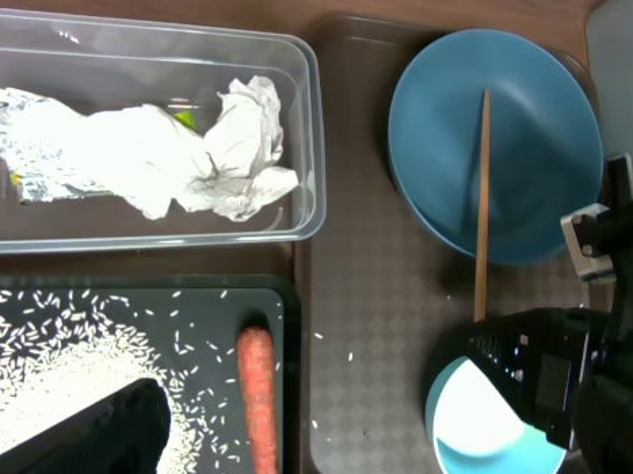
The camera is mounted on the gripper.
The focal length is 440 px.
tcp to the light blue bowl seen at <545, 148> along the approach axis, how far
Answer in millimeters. 354 millimeters ahead.
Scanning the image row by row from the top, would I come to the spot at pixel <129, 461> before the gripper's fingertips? No.
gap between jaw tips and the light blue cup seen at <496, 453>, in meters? Around 0.346 meters, I'd say.
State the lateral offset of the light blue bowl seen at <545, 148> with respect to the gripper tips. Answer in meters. About 0.174 meters to the right.
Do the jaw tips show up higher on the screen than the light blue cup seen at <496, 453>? Yes.
